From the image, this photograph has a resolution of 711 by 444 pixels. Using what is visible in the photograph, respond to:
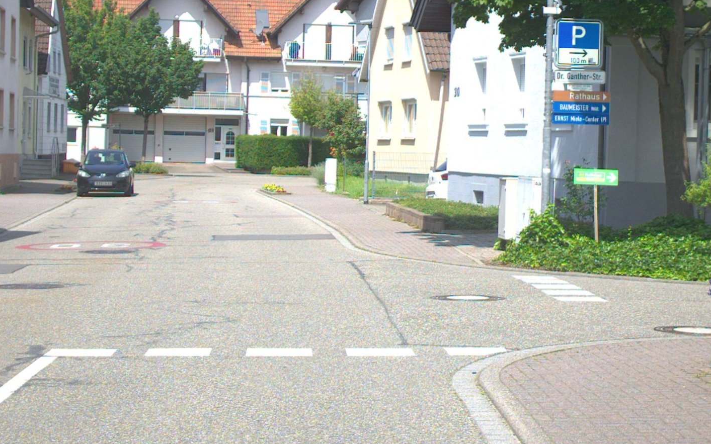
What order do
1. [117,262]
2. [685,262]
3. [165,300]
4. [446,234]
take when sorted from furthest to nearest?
[446,234]
[117,262]
[685,262]
[165,300]

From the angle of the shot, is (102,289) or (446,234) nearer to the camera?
(102,289)

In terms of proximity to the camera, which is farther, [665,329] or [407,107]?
[407,107]

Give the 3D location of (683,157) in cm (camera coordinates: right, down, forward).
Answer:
(485, -96, 2556)

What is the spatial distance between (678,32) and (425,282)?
829cm

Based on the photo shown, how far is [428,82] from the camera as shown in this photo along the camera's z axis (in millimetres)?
60904

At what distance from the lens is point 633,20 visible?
79.4ft

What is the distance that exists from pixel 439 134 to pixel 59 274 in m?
39.2

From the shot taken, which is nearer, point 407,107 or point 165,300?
point 165,300

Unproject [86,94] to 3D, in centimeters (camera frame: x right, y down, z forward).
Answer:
(-1216, -574, 7788)

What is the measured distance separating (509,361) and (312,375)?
1.61m

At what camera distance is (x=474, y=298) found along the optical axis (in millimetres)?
17810

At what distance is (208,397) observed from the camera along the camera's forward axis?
10435mm

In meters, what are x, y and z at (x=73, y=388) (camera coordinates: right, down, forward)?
(-1.78, 1.04, 10.88)

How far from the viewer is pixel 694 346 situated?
13668 mm

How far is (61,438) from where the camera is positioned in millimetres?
9051

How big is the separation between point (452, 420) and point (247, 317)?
6.15m

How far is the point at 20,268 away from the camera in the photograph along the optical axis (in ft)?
72.3

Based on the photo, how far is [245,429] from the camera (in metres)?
9.37

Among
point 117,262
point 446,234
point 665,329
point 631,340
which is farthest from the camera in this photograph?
point 446,234

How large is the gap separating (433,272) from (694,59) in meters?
6.25

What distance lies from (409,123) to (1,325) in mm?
49083

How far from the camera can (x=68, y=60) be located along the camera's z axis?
246 ft
